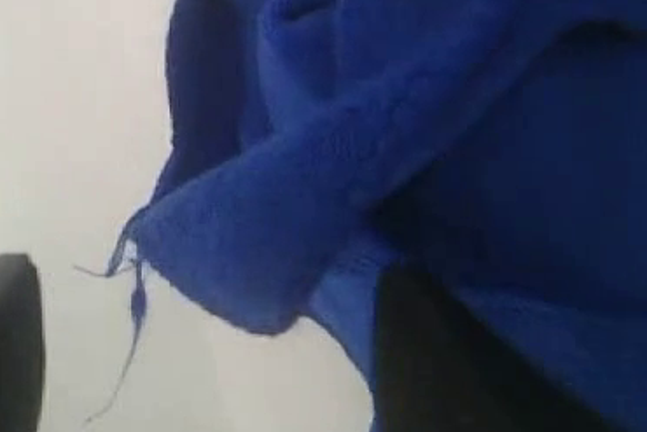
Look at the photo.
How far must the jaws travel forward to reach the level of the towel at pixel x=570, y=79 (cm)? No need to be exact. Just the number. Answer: 3
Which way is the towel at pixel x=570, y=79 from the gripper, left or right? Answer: right
